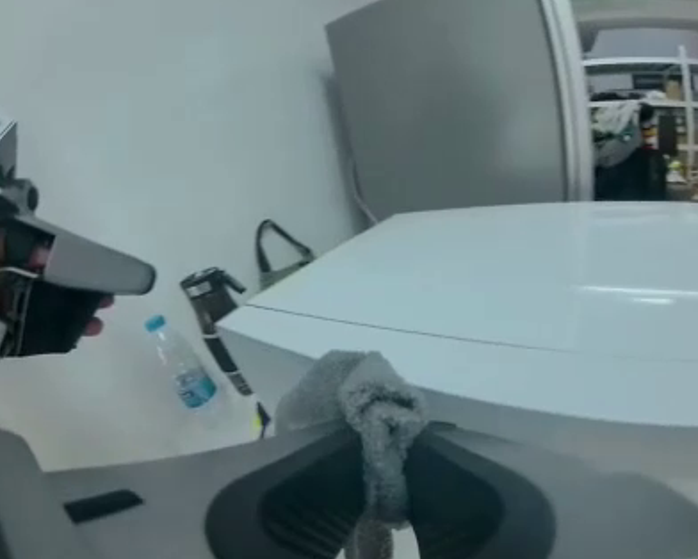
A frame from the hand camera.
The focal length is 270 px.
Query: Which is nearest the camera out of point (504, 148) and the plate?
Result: Not found.
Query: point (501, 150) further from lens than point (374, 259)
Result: Yes.
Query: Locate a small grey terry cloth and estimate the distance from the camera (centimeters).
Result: (364, 397), 10 centimeters
